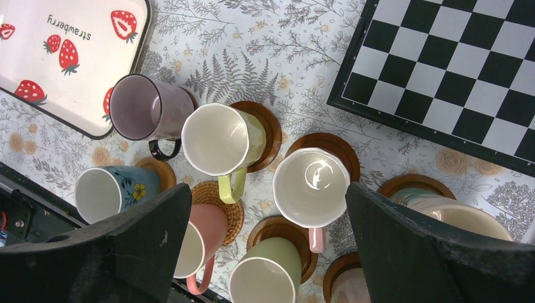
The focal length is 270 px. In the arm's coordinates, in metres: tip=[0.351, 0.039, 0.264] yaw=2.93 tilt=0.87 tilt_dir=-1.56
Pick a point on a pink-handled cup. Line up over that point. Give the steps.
Pink-handled cup: pixel (311, 178)
Where the gripper would land: (311, 164)
Error right in the image ≈ -0.002 m
Error up in the image ≈ -0.020 m
Image right, in the arm's axes = (cos(yaw), sin(yaw)) = (cos(2.93), sin(2.93)) = (-0.978, 0.210)
Image up, in the arm's axes = (-sin(yaw), cos(yaw)) = (-0.210, -0.978)
Move = error right × image right + error up × image up = -0.002 × (-0.978, 0.210) + (-0.020) × (-0.210, -0.978) = (0.006, 0.019) m
New position = tip + move = (0.351, 0.039) + (0.006, 0.019) = (0.357, 0.058) m
Distance to move = √(0.006² + 0.019²) = 0.01992 m
Lined up before the move (within 0.02 m)? 0.01992 < 0.02, so yes
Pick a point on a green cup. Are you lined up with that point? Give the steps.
Green cup: pixel (266, 273)
Where the gripper would land: (311, 164)
Error right in the image ≈ -0.056 m
Error up in the image ≈ -0.142 m
Image right, in the arm's axes = (cos(yaw), sin(yaw)) = (cos(2.93), sin(2.93)) = (-0.978, 0.210)
Image up, in the arm's axes = (-sin(yaw), cos(yaw)) = (-0.210, -0.978)
Move = error right × image right + error up × image up = -0.056 × (-0.978, 0.210) + (-0.142) × (-0.210, -0.978) = (0.085, 0.127) m
New position = tip + move = (0.351, 0.039) + (0.085, 0.127) = (0.436, 0.166) m
Distance to move = √(0.085² + 0.127²) = 0.153 m
Lined up (within 0.02 m)? 0.153 ≥ 0.02, so no
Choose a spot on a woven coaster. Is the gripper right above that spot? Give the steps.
Woven coaster: pixel (205, 192)
Where the gripper would land: (311, 164)
Error right in the image ≈ -0.177 m
Error up in the image ≈ -0.051 m
Image right, in the arm's axes = (cos(yaw), sin(yaw)) = (cos(2.93), sin(2.93)) = (-0.978, 0.210)
Image up, in the arm's axes = (-sin(yaw), cos(yaw)) = (-0.210, -0.978)
Move = error right × image right + error up × image up = -0.177 × (-0.978, 0.210) + (-0.051) × (-0.210, -0.978) = (0.184, 0.013) m
New position = tip + move = (0.351, 0.039) + (0.184, 0.013) = (0.535, 0.052) m
Distance to move = √(0.184² + 0.013²) = 0.184 m
Lined up (within 0.02 m)? 0.184 ≥ 0.02, so no
